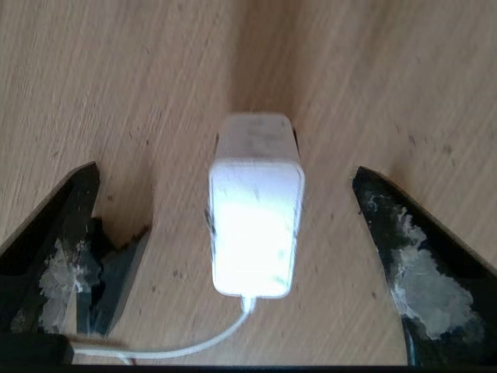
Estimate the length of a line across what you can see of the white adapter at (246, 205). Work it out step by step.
Actual size ~ 2.9 cm
Edge pixels: (209, 205), (301, 205)
Size in the image = 301 - 209 = 92 px
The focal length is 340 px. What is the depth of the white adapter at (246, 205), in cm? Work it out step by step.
Depth = focal length * actual size / size in the image = 340 * 2.9 / 92 = 10.7 cm
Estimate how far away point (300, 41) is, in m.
0.156
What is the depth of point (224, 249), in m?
0.115
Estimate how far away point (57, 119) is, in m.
0.180
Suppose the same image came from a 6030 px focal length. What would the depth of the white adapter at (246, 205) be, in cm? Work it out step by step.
Depth = focal length * actual size / size in the image = 6030 * 2.9 / 92 = 190.1 cm
